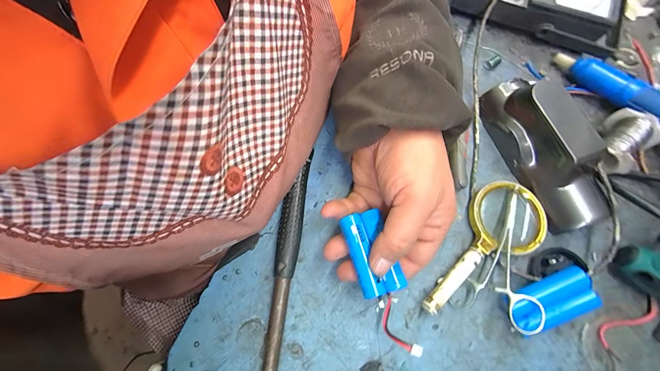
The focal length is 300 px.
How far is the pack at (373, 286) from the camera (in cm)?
23.8
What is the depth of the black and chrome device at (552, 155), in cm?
27.9
